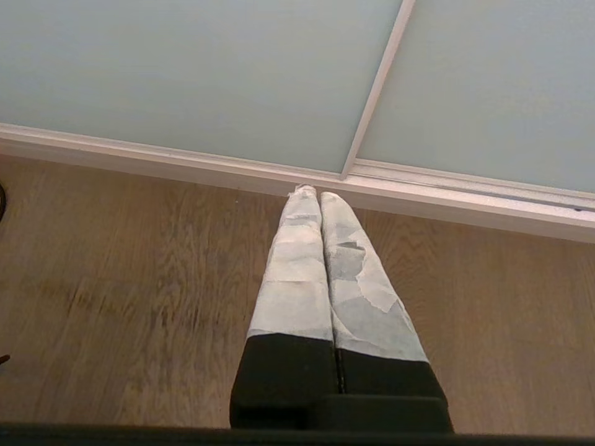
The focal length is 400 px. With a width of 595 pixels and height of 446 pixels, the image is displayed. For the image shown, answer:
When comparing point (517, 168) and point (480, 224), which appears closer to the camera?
point (517, 168)

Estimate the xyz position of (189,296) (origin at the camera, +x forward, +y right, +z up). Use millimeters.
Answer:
(712, -195, -132)

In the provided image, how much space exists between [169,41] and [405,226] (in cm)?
54.4

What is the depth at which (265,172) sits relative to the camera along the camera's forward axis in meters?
0.76

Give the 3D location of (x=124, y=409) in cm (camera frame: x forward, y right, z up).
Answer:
(62.4, -27.6, -29.8)

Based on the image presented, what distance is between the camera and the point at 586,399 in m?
0.71

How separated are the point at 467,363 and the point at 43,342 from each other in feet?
2.40

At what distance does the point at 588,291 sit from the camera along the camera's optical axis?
2.629 feet

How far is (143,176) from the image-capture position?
0.80 meters

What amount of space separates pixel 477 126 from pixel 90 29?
0.56 metres

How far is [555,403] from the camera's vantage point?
701 millimetres

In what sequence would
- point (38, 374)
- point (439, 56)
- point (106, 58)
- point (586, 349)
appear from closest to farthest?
point (439, 56) < point (106, 58) < point (38, 374) < point (586, 349)

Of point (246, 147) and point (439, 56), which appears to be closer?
point (439, 56)

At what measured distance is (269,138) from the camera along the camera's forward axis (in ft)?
2.24

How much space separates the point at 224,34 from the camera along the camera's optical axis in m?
0.51

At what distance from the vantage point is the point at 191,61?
0.55m

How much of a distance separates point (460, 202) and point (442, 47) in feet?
1.15

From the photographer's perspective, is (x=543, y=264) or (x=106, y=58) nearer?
(x=106, y=58)

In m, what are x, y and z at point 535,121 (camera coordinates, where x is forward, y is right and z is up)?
(0.594, 0.345, 0.147)

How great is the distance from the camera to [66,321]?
26.37 inches

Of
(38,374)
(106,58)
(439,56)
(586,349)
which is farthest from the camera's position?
(586,349)

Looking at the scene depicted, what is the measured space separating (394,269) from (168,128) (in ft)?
1.61

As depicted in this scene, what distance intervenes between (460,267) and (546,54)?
41.7 centimetres
